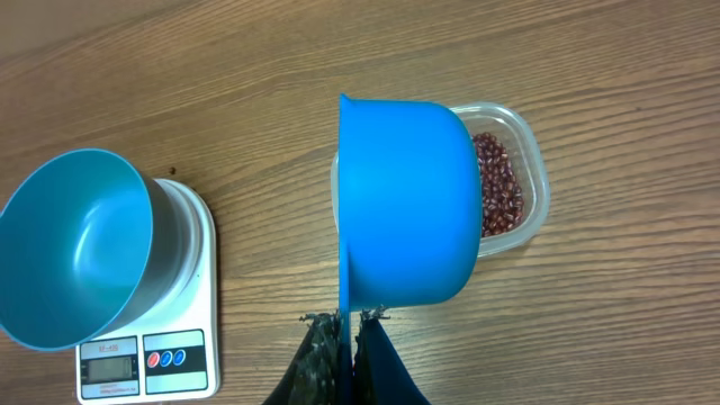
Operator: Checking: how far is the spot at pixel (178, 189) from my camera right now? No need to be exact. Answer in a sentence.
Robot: Looking through the camera, the spot at pixel (178, 189) is about 0.38 meters away.
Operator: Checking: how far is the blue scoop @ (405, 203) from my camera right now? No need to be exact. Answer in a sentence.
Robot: Looking through the camera, the blue scoop @ (405, 203) is about 0.09 meters away.
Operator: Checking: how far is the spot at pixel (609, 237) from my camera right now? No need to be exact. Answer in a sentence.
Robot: Looking through the camera, the spot at pixel (609, 237) is about 0.31 meters away.
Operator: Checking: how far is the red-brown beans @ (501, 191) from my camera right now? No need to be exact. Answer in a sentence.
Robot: Looking through the camera, the red-brown beans @ (501, 191) is about 0.29 meters away.
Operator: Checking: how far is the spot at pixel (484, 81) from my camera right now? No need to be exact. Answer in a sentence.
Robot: Looking through the camera, the spot at pixel (484, 81) is about 0.36 meters away.
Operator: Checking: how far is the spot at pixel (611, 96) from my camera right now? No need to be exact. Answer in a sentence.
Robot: Looking through the camera, the spot at pixel (611, 96) is about 0.33 meters away.
